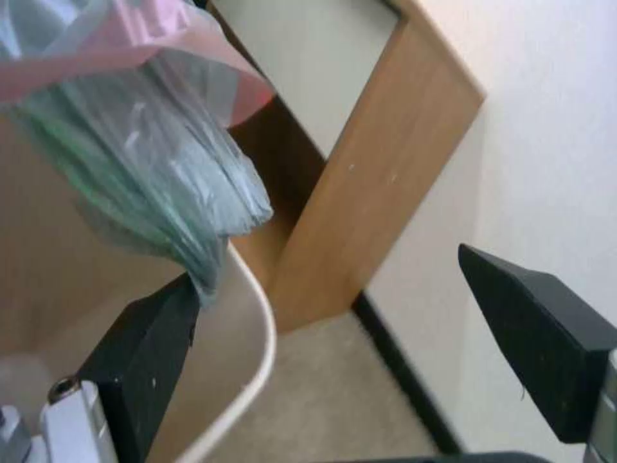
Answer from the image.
Of the spot at pixel (339, 132) and the spot at pixel (454, 363), the more remote from the camera is the spot at pixel (454, 363).
Between the spot at pixel (322, 404) and the spot at pixel (252, 362), the object deeper in the scene is the spot at pixel (322, 404).
Seen from the camera, the spot at pixel (369, 331) lies at a depth of 73.2 cm.
